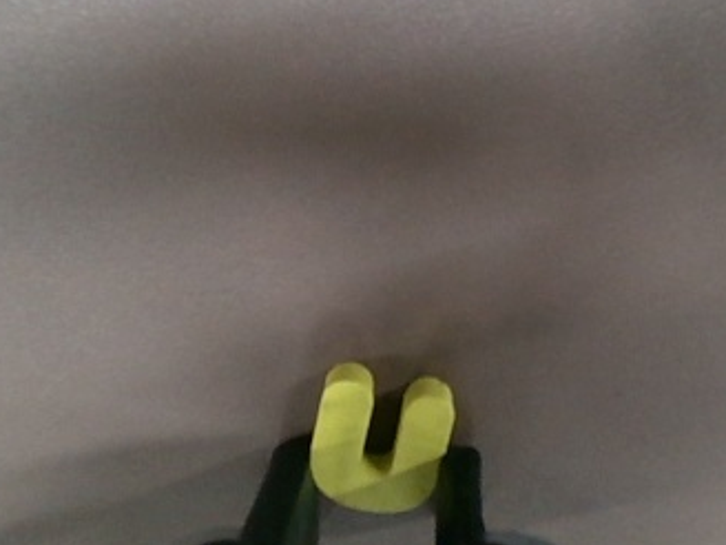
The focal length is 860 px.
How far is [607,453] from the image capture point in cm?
16.0

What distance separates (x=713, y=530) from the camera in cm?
16.4

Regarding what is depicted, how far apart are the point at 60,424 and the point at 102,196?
0.141 ft

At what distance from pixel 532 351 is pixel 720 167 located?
0.046 metres

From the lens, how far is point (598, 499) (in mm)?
163

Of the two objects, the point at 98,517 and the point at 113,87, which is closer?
the point at 113,87

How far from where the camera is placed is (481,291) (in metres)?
0.150

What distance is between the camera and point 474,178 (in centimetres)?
14.4

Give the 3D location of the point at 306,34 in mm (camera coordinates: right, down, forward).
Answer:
(-9, -39, 137)

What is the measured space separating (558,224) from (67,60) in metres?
0.086

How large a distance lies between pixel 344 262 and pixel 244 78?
3.5cm

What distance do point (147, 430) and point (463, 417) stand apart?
57 millimetres

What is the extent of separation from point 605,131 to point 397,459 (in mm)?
67

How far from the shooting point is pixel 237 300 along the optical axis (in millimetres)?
152

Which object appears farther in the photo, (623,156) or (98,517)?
(98,517)

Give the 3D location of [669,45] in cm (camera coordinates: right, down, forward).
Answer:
(5.1, -3.7, 13.5)

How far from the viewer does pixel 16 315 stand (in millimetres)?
154

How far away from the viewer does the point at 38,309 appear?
0.505ft

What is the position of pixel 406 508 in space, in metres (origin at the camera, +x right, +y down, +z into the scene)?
(0.008, 0.041, 0.154)

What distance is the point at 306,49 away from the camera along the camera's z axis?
13.8 centimetres

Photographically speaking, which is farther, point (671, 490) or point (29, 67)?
point (671, 490)
